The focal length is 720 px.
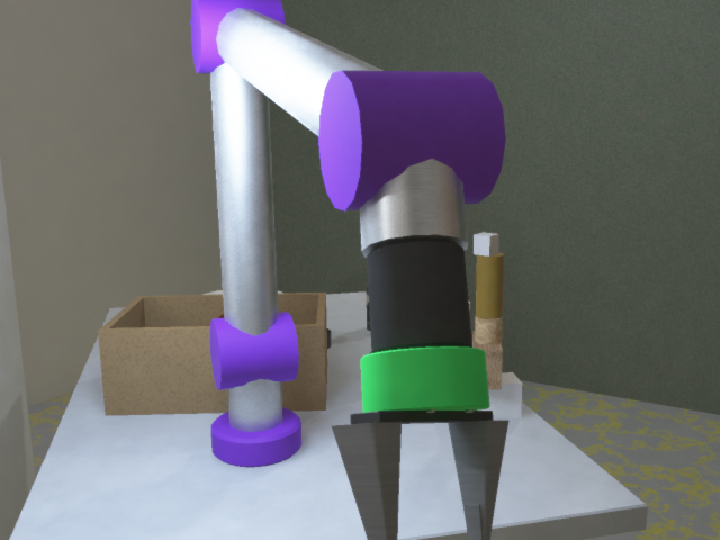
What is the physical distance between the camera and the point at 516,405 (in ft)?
3.125

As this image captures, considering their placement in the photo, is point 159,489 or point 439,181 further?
point 159,489

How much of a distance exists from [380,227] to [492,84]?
0.364ft

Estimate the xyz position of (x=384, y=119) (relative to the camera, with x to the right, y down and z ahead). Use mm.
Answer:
(13, -82, 397)

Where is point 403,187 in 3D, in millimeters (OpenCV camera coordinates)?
(24, -46, 405)

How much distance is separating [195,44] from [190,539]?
0.516 meters

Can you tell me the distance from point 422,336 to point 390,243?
0.056m

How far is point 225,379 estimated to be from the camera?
2.659 feet

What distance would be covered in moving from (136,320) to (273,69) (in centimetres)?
63.3

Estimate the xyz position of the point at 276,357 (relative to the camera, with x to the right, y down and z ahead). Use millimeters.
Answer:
(-95, 99, 821)

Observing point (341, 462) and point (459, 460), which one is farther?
point (341, 462)

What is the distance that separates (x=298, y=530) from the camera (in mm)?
699

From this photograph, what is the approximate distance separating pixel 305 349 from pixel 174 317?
28.6cm

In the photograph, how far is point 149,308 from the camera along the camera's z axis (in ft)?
3.764

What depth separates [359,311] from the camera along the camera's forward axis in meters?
1.517

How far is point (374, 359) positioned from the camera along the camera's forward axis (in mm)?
391

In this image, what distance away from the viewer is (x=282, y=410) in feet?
2.966

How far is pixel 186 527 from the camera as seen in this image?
0.707 metres

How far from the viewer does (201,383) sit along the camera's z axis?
0.977m

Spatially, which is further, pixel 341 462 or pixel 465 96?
pixel 341 462

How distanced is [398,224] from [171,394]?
669 mm

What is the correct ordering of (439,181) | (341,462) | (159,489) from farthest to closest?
(341,462) > (159,489) > (439,181)

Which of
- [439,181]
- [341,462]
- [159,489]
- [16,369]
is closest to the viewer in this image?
[439,181]
